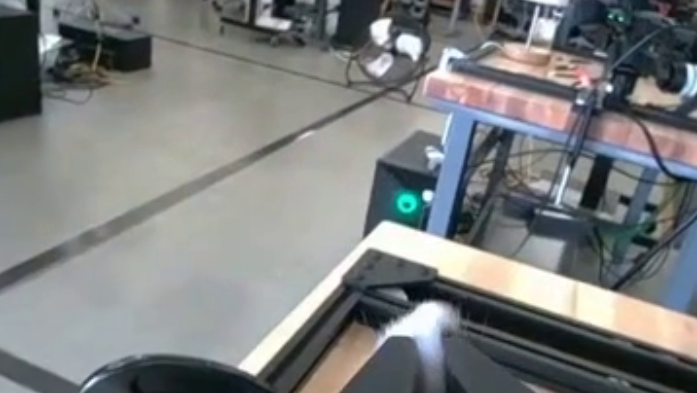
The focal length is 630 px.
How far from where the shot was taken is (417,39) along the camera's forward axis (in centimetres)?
440.0

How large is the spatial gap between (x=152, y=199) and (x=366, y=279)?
2082mm

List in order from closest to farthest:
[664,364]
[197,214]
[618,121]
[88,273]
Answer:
[664,364] < [618,121] < [88,273] < [197,214]

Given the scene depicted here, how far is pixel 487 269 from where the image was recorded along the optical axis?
0.52 meters

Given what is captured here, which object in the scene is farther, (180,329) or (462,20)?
(462,20)

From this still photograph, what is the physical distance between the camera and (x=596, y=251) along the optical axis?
7.333ft

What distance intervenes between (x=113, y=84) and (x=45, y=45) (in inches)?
14.67

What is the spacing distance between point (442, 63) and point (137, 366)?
1.29 meters

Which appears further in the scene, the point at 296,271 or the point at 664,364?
the point at 296,271

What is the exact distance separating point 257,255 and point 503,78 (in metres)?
1.05

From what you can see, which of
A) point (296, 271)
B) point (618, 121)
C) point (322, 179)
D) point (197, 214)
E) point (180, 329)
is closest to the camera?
point (618, 121)

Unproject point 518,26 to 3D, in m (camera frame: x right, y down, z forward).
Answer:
(0.498, -0.492, 1.874)

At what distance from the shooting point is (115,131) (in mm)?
2976

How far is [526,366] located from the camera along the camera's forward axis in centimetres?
39.4

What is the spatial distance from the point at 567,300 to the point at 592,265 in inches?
72.59

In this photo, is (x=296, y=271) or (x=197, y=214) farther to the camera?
(x=197, y=214)

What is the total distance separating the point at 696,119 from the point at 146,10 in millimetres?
4669

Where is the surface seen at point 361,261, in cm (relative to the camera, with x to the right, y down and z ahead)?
(1.0, 5.0, 47.6)

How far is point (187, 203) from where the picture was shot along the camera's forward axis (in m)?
2.40

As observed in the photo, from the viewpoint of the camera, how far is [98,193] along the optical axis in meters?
2.38

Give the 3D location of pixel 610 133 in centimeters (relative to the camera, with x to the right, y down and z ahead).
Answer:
(53.4, -12.8, 127.9)

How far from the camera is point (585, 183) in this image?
7.647ft

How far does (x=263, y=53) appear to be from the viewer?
4812 millimetres
